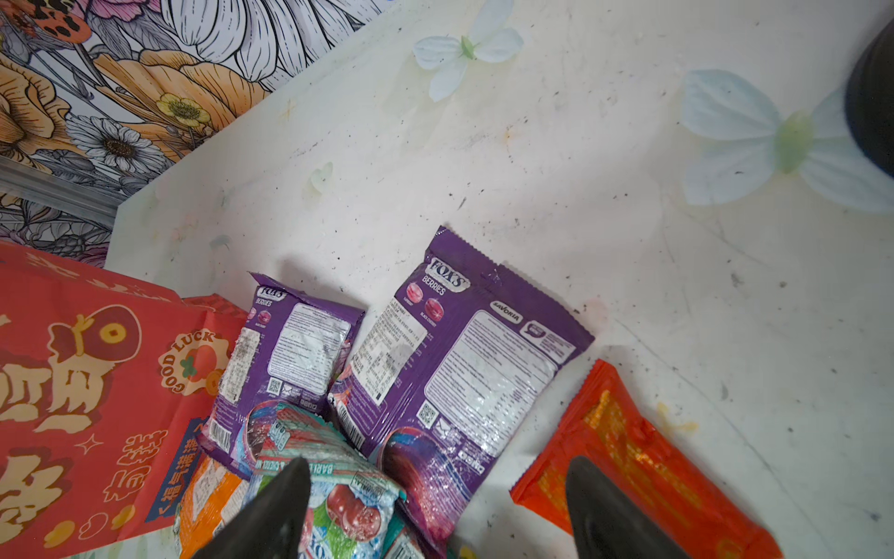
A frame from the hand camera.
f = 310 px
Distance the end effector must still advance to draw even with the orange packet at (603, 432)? About 47 mm along the axis.
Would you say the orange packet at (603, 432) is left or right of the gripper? My answer: right.
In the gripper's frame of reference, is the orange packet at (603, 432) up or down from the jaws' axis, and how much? It's 37 mm down in the gripper's frame.
